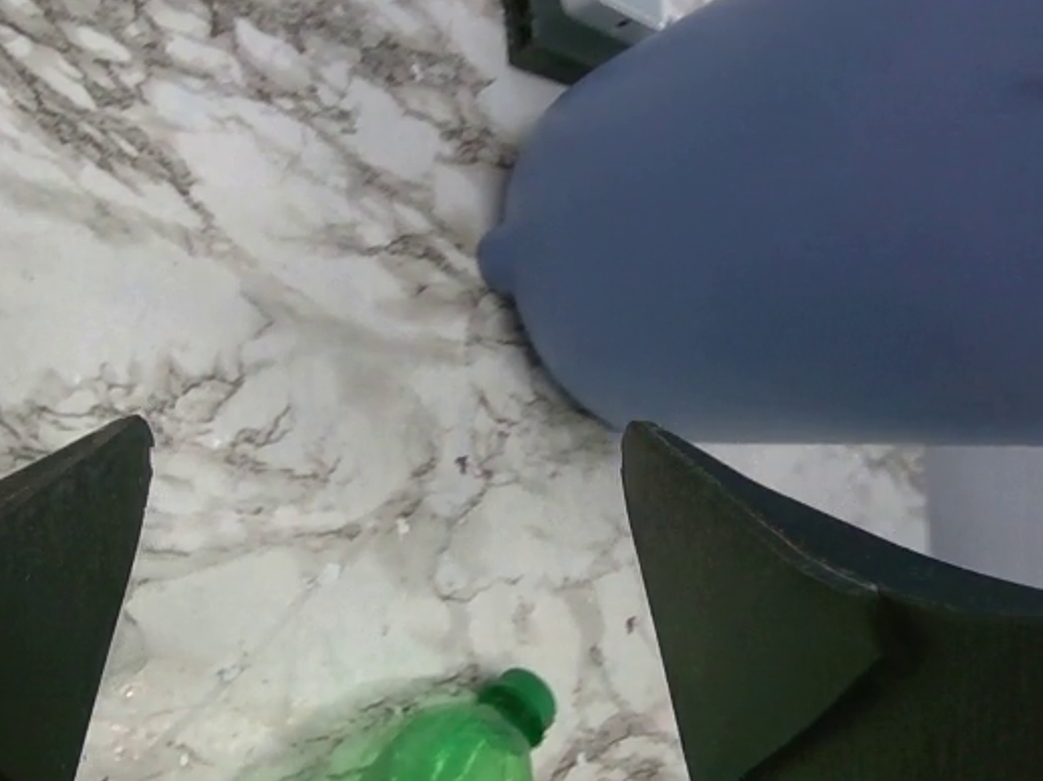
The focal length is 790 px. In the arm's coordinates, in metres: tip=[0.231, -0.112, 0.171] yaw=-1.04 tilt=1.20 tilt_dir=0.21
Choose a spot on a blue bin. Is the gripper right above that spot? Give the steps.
Blue bin: pixel (780, 228)
Spot straight below the gripper: (107, 470)
Gap right in the picture: about 0.171 m
Gap up in the picture: about 0.082 m
Picture right, in the arm's axes = (cos(yaw), sin(yaw)) = (cos(-1.04), sin(-1.04)) = (0.506, -0.862)
Picture up, in the arm's axes = (-sin(yaw), cos(yaw)) = (0.862, 0.506)
Move = gap right * picture right + gap up * picture up = 0.171 * (0.506, -0.862) + 0.082 * (0.862, 0.506) = (0.157, -0.106) m
New position = tip + move = (0.231, -0.112) + (0.157, -0.106) = (0.388, -0.218) m
Length of the move = sqrt(0.157^2 + (-0.106)^2) = 0.189 m
Lined up (within 0.02 m)? 0.189 >= 0.02, so no
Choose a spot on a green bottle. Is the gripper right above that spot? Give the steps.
Green bottle: pixel (462, 755)
Spot straight below the gripper: (107, 470)
Gap right in the picture: about 0.130 m
Gap up in the picture: about -0.106 m
Picture right, in the arm's axes = (cos(yaw), sin(yaw)) = (cos(-1.04), sin(-1.04)) = (0.506, -0.862)
Picture up, in the arm's axes = (-sin(yaw), cos(yaw)) = (0.862, 0.506)
Move = gap right * picture right + gap up * picture up = 0.130 * (0.506, -0.862) + (-0.106) * (0.862, 0.506) = (-0.026, -0.166) m
New position = tip + move = (0.231, -0.112) + (-0.026, -0.166) = (0.205, -0.278) m
Length of the move = sqrt((-0.026)^2 + (-0.166)^2) = 0.168 m
Lined up (within 0.02 m)? 0.168 >= 0.02, so no
